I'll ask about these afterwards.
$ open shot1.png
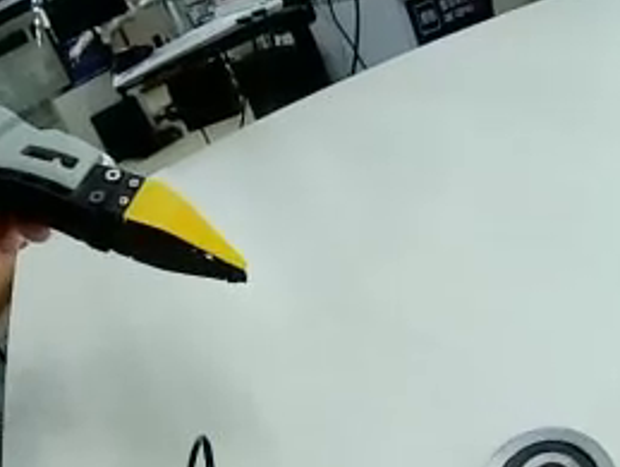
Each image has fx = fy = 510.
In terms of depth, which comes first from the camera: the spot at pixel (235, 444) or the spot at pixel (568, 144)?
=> spot at pixel (235, 444)
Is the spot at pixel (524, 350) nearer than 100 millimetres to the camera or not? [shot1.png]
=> No
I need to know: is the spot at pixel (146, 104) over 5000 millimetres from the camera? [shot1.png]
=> No
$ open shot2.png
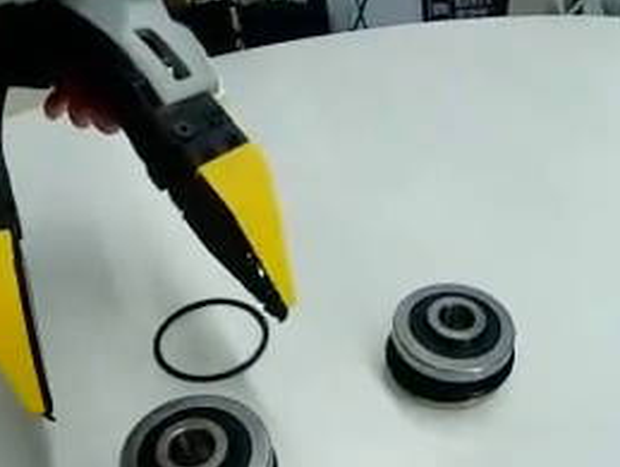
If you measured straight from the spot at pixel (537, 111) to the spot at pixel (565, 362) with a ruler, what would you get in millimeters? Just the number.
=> 272
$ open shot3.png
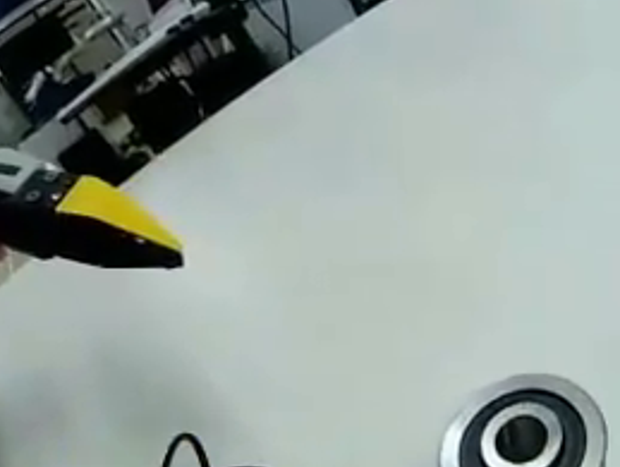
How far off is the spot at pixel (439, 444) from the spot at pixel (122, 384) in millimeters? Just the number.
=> 159
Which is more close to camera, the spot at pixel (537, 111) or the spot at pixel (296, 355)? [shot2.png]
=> spot at pixel (296, 355)
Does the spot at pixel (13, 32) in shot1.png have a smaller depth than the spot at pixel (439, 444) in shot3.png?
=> No
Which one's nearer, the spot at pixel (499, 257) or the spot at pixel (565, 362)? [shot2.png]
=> spot at pixel (565, 362)
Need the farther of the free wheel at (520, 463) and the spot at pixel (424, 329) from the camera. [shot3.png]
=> spot at pixel (424, 329)
